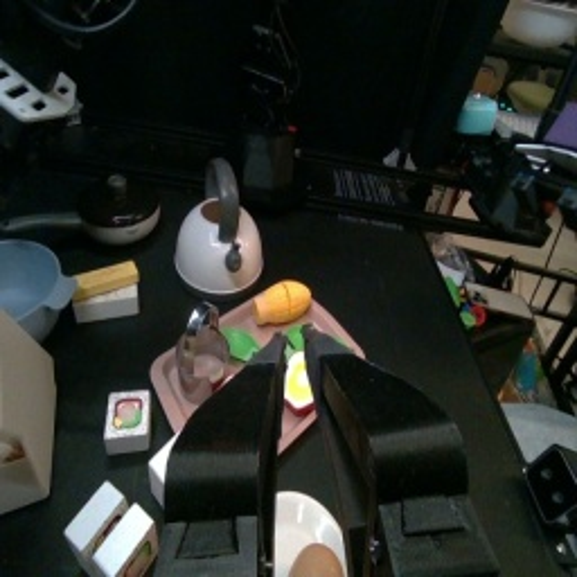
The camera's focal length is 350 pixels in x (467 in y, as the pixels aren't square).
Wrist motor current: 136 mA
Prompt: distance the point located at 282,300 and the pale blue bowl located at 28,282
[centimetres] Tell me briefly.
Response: Roughly 35.3 centimeters in a straight line.

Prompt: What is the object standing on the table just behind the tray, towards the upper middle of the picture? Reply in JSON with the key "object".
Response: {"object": "white kettle with a grey handle"}

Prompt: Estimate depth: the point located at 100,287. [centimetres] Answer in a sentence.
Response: It's roughly 48.4 centimeters from the lens.

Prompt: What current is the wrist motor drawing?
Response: The wrist motor is drawing 136 mA.

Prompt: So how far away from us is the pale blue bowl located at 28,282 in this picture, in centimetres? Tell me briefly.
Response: 48.3 centimeters.

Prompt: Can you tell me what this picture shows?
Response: A black robot gripper reaches over a dark table set with toy kitchen items, including a kettle, a lidded pan, a bowl and a pink tray of play food.

